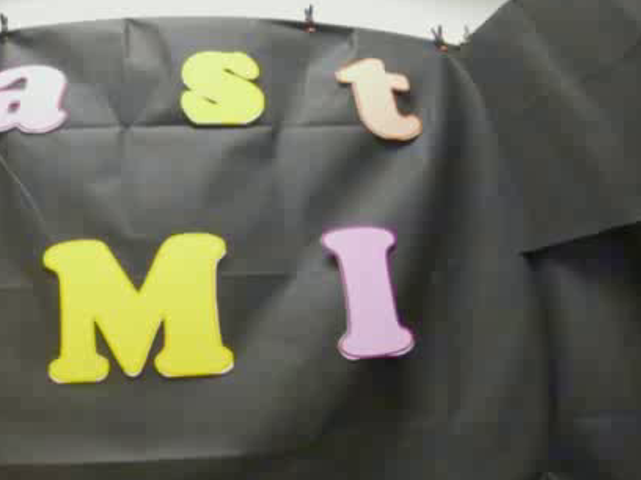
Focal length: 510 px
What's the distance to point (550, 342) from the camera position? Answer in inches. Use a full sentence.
From where the picture was taken, point (550, 342) is about 39 in away.
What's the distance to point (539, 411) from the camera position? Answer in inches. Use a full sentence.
From where the picture was taken, point (539, 411) is about 38 in away.
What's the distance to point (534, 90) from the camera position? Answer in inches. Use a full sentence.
From where the picture was taken, point (534, 90) is about 42 in away.
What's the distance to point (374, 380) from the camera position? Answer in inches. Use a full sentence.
From where the picture was taken, point (374, 380) is about 37 in away.
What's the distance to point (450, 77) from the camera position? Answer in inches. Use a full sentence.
From where the picture was taken, point (450, 77) is about 49 in away.
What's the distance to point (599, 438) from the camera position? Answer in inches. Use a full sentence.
From where the picture was taken, point (599, 438) is about 32 in away.
